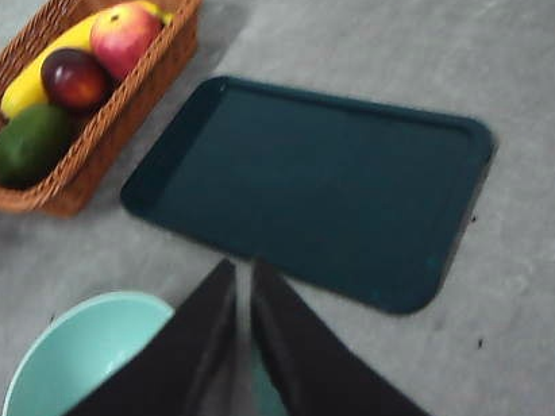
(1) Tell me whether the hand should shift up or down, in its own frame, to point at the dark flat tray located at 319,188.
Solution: Down.
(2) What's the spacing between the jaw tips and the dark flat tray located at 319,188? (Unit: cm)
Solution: Around 34cm.
